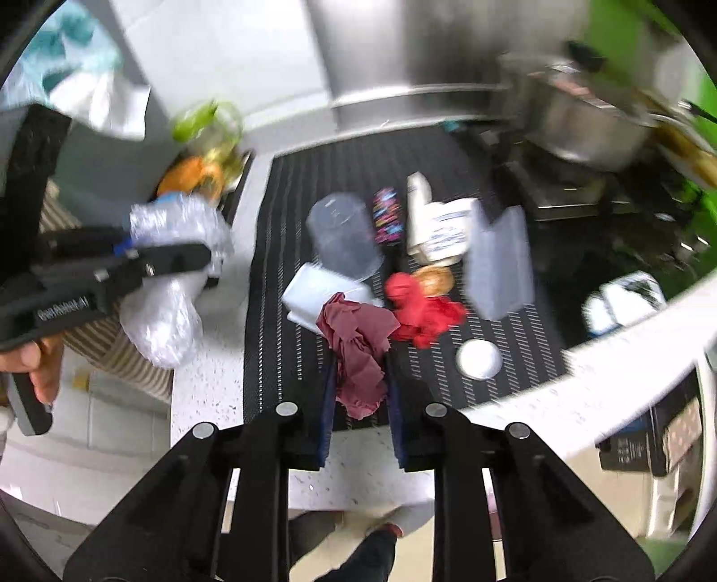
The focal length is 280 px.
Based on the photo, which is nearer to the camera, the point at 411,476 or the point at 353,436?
the point at 411,476

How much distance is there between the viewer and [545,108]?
19.4cm

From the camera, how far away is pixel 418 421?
71mm

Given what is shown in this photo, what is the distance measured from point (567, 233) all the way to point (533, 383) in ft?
0.599

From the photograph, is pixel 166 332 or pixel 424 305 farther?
pixel 424 305

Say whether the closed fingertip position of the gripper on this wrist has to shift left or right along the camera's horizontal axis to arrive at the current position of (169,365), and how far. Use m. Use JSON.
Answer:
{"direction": "left", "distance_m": 0.115}

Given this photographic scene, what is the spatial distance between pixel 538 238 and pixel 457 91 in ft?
1.063

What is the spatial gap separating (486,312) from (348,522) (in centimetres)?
93.9

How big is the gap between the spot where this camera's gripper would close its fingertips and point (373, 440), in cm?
11.1

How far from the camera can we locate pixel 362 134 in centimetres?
42.7

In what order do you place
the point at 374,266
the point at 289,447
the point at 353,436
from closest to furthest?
the point at 289,447 → the point at 353,436 → the point at 374,266

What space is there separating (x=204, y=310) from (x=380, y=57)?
46.5 centimetres

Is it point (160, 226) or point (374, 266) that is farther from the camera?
point (374, 266)

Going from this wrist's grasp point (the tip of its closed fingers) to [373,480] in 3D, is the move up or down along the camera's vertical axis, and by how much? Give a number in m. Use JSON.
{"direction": "down", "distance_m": 0.115}

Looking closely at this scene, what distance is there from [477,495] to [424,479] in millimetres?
175

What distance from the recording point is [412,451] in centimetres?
6.0

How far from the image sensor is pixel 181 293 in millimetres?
140

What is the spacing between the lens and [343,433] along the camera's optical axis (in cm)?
20.6

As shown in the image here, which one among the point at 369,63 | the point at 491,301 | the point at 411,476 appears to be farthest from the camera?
the point at 369,63

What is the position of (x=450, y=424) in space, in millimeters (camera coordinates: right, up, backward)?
(25, -36, -65)

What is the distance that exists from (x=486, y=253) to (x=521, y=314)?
0.070 metres

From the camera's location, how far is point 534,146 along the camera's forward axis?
0.291 m

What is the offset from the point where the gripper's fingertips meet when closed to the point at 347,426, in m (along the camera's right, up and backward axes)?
(-0.010, -0.076, -0.079)

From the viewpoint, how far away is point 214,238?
142 mm

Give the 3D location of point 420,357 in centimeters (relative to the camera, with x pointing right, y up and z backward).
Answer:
(5.3, -5.7, -22.7)

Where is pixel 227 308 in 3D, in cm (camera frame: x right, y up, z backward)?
(-14.9, -2.1, -29.0)

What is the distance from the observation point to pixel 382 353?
123 mm
